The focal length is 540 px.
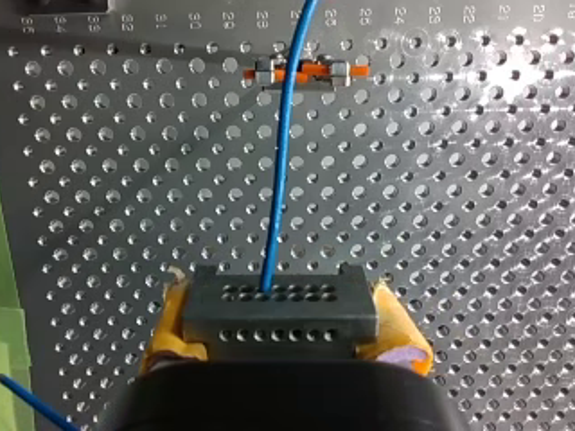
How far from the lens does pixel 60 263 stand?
0.361 meters

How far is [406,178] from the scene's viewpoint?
35.3 cm

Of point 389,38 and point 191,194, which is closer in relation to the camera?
point 389,38

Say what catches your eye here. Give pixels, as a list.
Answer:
- blue cable (279, 180)
- orange clip (304, 74)
- dark connector (279, 311)

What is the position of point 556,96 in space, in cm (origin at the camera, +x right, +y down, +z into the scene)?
(16.2, -7.2, 33.6)

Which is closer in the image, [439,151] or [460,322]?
[439,151]

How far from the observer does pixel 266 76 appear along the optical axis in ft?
0.566

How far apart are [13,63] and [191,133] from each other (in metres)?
0.113

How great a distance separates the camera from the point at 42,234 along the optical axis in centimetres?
35.5

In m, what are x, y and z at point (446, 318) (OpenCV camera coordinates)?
(0.110, 0.072, 0.377)

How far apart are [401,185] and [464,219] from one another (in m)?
0.048

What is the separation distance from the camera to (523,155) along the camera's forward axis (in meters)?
0.348

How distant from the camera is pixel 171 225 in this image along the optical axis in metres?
0.357

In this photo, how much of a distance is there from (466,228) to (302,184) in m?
0.112

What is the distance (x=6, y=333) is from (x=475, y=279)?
328 mm

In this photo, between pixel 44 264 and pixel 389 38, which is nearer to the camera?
pixel 389 38

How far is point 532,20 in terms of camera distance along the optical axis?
0.324m

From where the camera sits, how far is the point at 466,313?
14.79 inches
